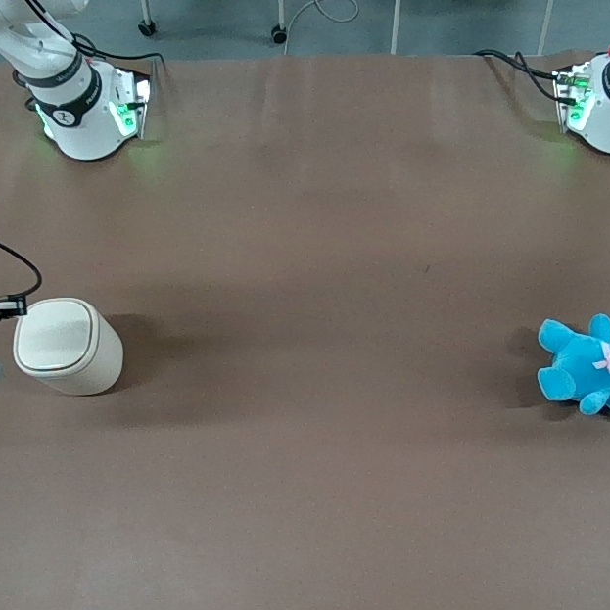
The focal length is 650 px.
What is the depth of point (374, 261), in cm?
120.2
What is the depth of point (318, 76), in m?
1.35
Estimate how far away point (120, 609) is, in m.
1.00
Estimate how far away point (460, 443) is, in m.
1.08
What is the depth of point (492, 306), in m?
1.17
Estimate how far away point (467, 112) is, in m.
1.32
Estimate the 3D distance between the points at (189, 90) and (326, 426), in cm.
77.7
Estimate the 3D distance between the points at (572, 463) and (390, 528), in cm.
31.9
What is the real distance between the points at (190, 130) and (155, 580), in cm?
86.4
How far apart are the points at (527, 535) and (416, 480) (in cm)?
19.2
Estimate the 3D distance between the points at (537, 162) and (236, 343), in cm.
68.5
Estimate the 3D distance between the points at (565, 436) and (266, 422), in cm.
50.3
